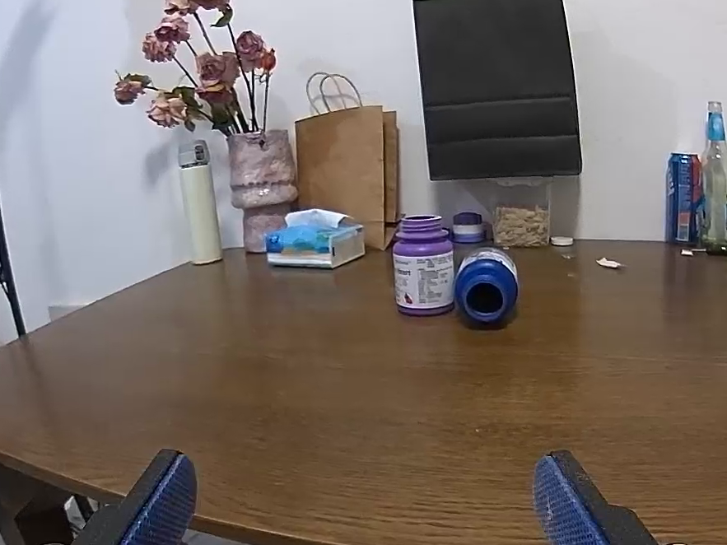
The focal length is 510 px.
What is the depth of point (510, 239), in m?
0.83
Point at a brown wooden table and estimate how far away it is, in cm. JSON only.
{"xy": [374, 416], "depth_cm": 33.9}
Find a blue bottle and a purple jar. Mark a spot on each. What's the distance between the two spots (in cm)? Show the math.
Blue bottle: at (486, 288), depth ≈ 48.2 cm
Purple jar: at (423, 267), depth ≈ 50.5 cm
Gap across the image ≈ 6.4 cm
Depth gap = 50.5 − 48.2 = 2.3 cm
Straight-line distance = √(gap across the image² + depth gap²) = √(6.4² + 2.3²) = 6.8 cm
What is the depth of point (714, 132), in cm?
69.7
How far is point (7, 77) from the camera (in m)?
1.18
